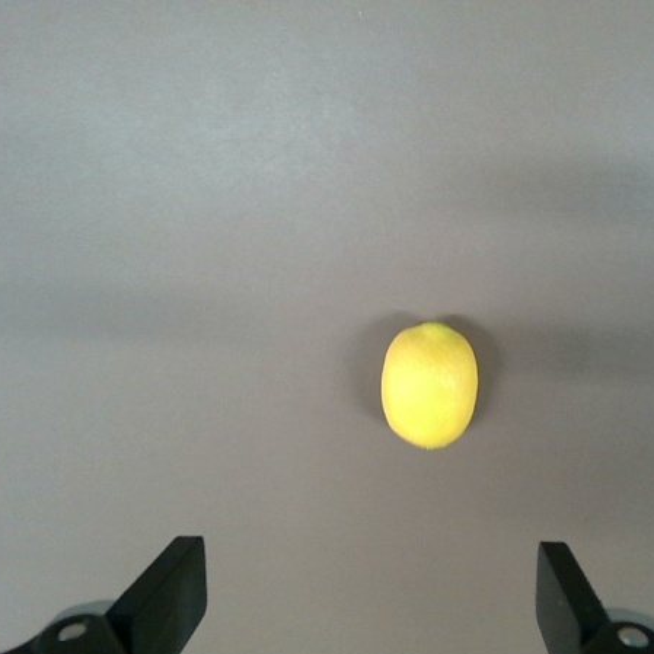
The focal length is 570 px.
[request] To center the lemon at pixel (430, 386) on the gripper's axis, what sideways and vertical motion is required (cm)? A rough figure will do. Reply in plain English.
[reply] The in-plane displacement from the gripper axis to the lemon at pixel (430, 386) amounts to 2 centimeters to the right and 3 centimeters up.
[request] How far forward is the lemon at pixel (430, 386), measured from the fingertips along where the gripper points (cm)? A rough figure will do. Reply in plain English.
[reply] To be level with the lemon at pixel (430, 386), the gripper must still advance 18 centimeters.
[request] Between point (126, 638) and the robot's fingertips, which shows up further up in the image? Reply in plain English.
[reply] The robot's fingertips are further up in the image.
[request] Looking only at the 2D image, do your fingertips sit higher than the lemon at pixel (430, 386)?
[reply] No.
